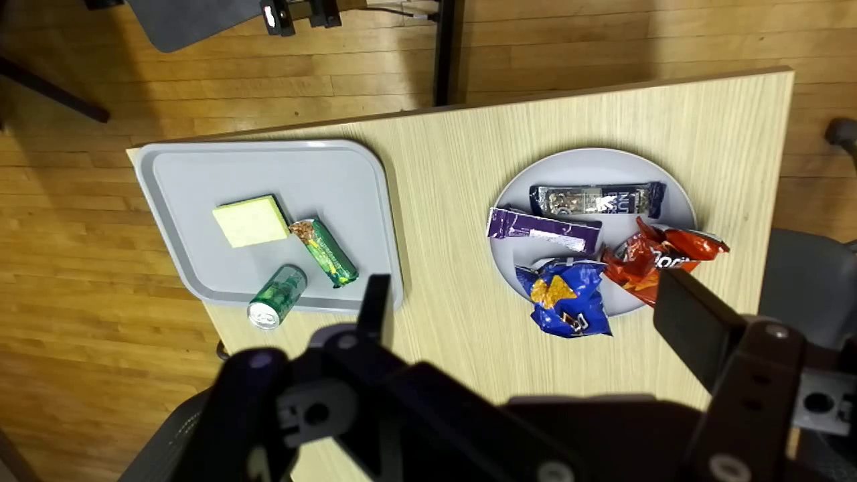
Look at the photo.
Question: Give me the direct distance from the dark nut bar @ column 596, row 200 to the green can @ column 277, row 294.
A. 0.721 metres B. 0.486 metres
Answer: B

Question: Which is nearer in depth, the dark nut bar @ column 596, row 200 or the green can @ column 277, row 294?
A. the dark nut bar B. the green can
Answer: A

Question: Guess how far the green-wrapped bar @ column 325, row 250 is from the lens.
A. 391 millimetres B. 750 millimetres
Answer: B

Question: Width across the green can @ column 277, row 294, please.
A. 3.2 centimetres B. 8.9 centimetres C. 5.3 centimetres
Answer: C

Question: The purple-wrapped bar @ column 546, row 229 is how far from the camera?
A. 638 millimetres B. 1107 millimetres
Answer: A

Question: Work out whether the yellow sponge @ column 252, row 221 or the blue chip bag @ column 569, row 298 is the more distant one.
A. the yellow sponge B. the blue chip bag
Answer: A

